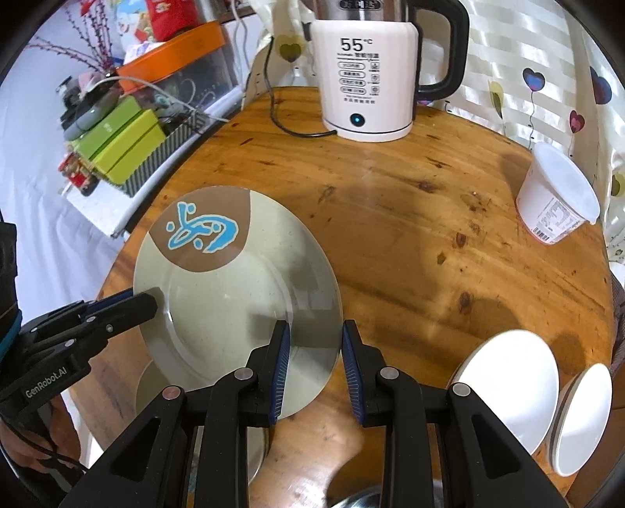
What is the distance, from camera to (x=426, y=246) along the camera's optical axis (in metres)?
0.223

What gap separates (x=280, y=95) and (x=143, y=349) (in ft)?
1.683

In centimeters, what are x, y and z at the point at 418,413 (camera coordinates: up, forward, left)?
(-4.3, 5.6, -3.1)

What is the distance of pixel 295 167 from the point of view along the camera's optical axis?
0.295 meters

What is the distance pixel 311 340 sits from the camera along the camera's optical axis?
0.121m

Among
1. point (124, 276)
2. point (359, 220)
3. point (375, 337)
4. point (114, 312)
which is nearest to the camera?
point (114, 312)

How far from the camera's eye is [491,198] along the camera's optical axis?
0.236m

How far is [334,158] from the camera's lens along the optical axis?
0.962 ft

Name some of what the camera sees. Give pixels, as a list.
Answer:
- white lidded cup (555,199)

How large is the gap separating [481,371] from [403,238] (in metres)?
0.150

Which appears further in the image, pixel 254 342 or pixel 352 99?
pixel 352 99

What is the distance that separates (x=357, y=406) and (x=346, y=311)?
0.136 metres

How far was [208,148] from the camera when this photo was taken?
13.94 inches

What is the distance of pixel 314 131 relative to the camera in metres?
0.328

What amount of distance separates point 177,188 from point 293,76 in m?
0.364

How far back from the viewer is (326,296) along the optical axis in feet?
0.389

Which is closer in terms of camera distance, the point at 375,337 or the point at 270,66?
the point at 375,337

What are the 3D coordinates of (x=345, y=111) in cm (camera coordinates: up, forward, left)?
(20.4, 27.0, -4.4)
